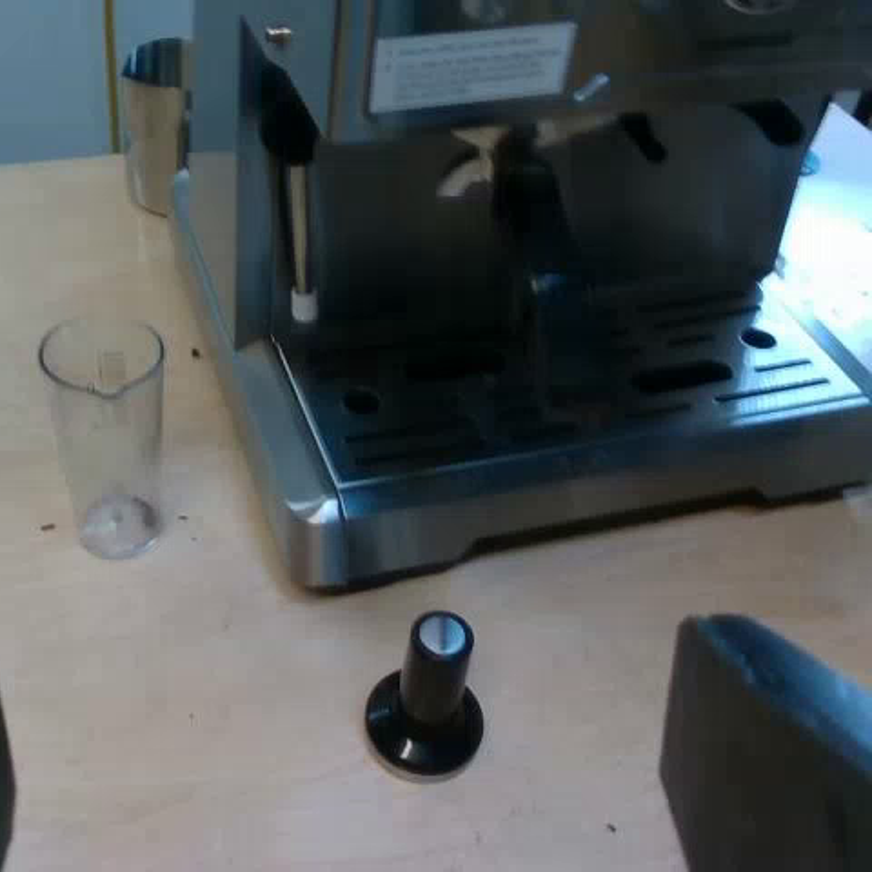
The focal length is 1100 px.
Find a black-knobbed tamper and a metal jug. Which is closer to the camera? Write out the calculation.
Black-knobbed tamper: at (427, 700), depth ≈ 43.5 cm
Metal jug: at (151, 118), depth ≈ 67.8 cm
Comparison: 43.5 < 67.8
Closer to the camera: black-knobbed tamper
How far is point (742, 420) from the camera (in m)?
0.535
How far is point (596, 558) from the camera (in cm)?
54.3
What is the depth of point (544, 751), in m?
0.465
